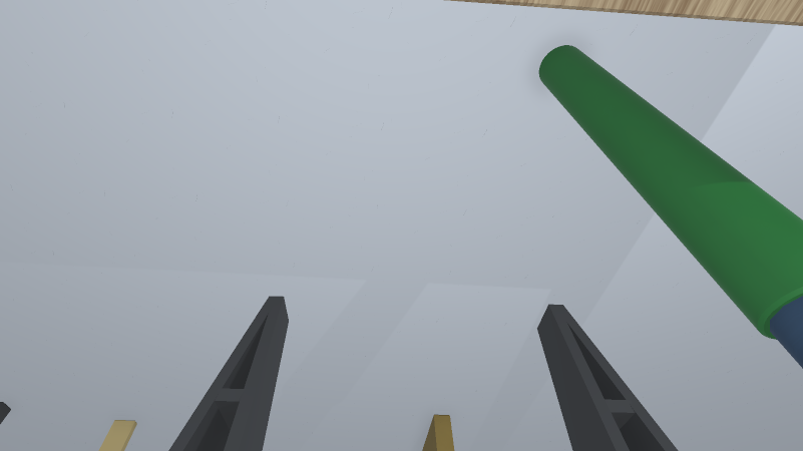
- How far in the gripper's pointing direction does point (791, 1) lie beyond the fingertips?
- about 16.2cm
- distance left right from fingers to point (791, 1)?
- right by 20.3cm
